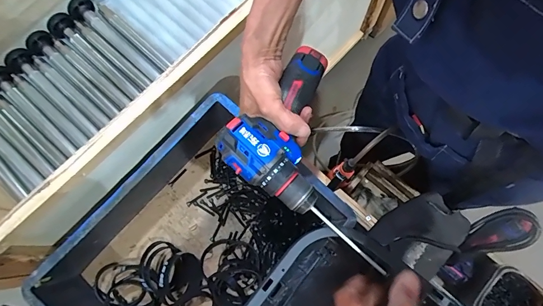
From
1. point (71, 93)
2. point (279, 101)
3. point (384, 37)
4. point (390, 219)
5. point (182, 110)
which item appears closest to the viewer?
point (279, 101)

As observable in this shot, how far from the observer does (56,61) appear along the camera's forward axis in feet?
2.96

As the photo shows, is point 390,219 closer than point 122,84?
Yes

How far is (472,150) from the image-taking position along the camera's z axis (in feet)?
1.41

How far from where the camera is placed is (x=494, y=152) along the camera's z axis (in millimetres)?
412

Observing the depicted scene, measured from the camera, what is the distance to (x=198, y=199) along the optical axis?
2.506 feet

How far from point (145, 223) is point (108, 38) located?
531 millimetres

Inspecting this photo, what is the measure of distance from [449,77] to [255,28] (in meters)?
0.23

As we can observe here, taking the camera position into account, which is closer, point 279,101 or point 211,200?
point 279,101

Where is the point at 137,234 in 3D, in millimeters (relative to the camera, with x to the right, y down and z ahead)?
(-286, 174, 748)

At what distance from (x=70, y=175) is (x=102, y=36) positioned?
57.2cm

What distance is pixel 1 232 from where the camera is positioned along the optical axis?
1.667 ft

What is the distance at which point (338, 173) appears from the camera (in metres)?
0.69

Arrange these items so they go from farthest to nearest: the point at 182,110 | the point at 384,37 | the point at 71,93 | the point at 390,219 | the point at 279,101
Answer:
the point at 384,37 > the point at 71,93 > the point at 182,110 > the point at 390,219 > the point at 279,101

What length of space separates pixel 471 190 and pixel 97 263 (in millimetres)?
721

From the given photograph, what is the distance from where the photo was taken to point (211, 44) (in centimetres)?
57.7

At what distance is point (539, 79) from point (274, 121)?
0.856 feet

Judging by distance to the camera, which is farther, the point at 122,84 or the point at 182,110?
the point at 122,84

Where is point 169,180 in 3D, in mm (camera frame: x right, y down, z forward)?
(-221, 60, 761)

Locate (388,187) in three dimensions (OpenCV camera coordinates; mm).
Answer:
(263, 77, 788)

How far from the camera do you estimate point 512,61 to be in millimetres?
249

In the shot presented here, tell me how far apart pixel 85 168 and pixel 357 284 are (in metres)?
0.43

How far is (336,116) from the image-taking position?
4.593 feet
